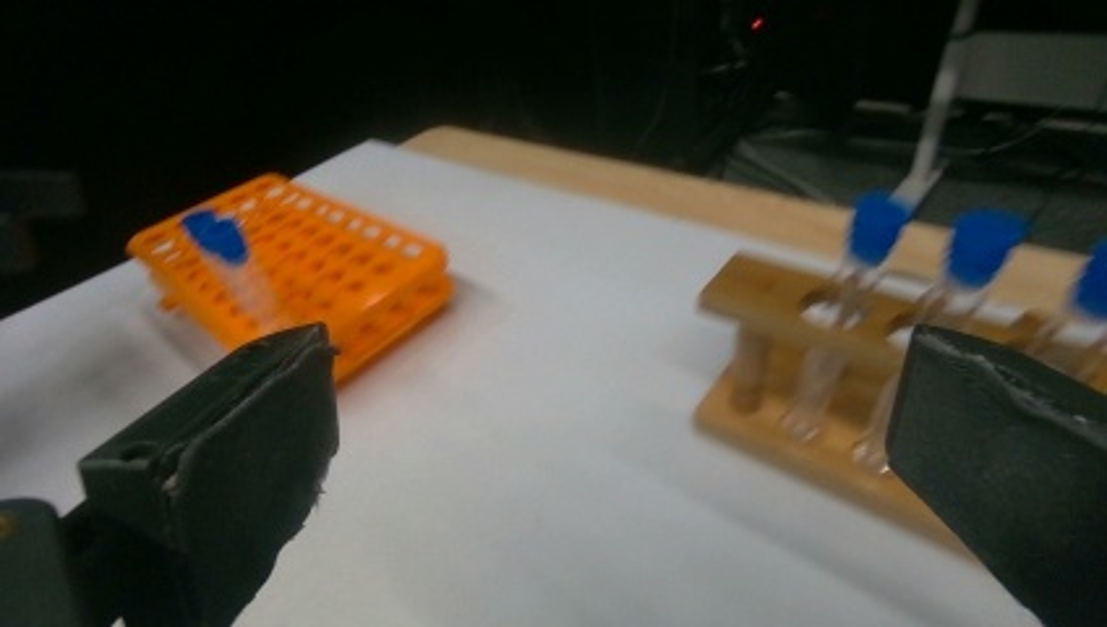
Please estimate the real-world length of the blue cap @ (990, 228), taking its longest visible dimension. Round it. Say it as you would aloud.
=> two centimetres
Which is closer to the camera if you compare the orange rack and the blue cap @ (990, 228)?
=> the blue cap
